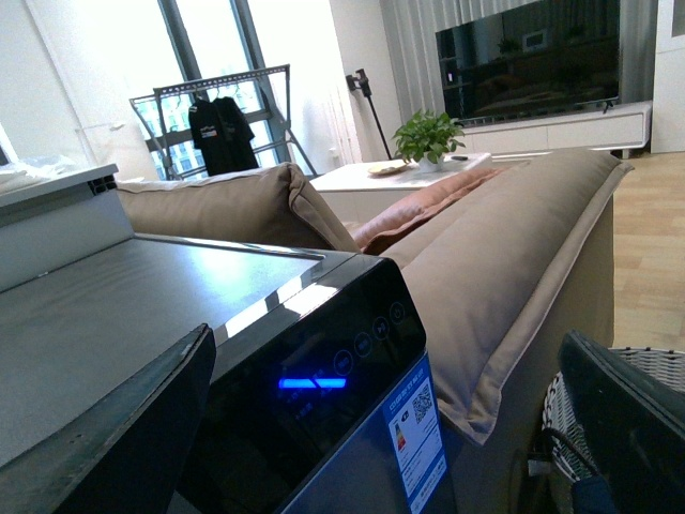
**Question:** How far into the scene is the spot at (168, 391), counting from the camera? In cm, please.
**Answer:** 7.8 cm, roughly.

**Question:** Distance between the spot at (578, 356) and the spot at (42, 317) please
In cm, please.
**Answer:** The distance is about 49.5 cm.

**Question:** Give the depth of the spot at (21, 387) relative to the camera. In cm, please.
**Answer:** Depth: 29.9 cm.

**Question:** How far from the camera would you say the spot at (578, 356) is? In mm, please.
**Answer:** Estimated at 93 mm.

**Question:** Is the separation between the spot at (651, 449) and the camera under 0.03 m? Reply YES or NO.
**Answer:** NO.

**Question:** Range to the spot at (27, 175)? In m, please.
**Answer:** Looks like 0.661 m.

